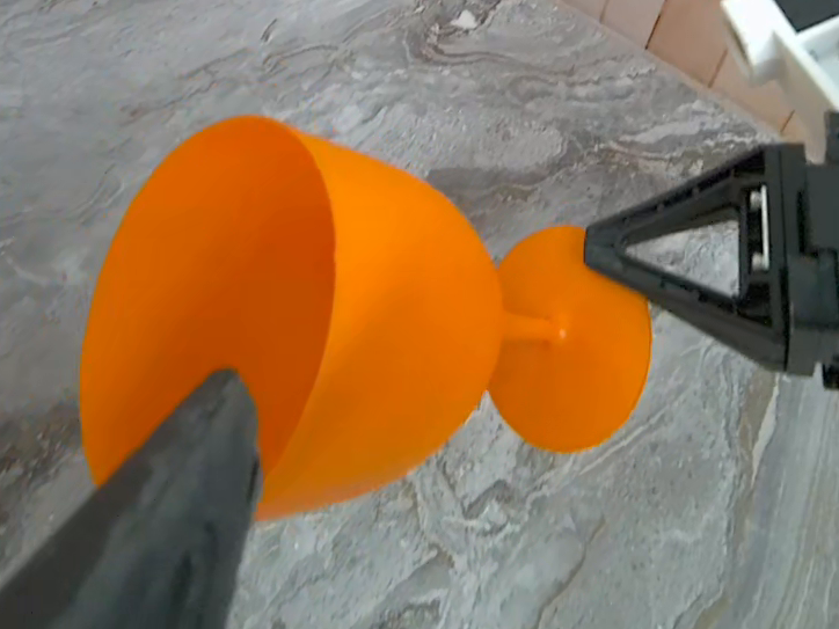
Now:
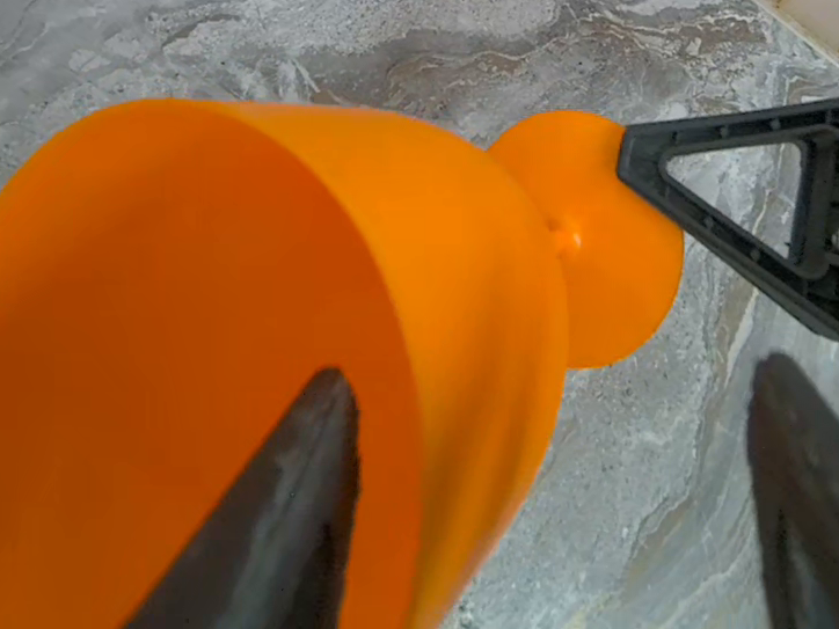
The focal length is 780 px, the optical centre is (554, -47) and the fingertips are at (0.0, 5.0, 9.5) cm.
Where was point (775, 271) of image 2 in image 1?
[716, 303]
